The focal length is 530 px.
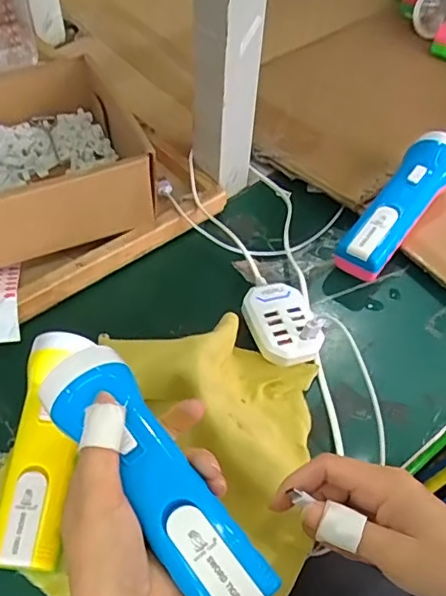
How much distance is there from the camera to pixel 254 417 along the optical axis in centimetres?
38.9

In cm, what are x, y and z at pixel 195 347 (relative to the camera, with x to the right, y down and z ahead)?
(-2.0, 3.8, 37.1)

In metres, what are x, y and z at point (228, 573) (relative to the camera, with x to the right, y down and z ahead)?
(0.002, 0.130, 0.231)

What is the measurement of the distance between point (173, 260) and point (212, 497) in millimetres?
280

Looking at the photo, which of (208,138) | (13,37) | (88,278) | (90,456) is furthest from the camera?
(13,37)

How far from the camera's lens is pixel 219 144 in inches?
20.43

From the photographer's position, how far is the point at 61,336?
37.5 centimetres

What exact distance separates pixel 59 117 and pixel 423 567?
21.30 inches

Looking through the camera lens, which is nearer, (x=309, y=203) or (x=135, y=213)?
(x=135, y=213)

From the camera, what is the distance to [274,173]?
1.908 ft

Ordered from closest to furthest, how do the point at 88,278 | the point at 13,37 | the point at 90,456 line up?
1. the point at 90,456
2. the point at 88,278
3. the point at 13,37

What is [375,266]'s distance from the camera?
474mm

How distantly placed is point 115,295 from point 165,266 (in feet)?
0.176

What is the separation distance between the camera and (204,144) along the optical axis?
0.541 metres

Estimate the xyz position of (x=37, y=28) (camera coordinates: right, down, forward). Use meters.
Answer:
(-0.222, -0.309, 0.686)

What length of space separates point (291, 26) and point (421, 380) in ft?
2.768

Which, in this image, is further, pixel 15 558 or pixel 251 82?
pixel 251 82

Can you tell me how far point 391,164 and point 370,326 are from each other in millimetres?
187

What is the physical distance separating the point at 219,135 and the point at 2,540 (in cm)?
38.1

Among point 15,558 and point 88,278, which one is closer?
point 15,558

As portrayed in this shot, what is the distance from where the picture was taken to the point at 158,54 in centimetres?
72.7

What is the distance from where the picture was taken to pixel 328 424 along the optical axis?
405 mm

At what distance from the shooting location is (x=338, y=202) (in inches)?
21.54
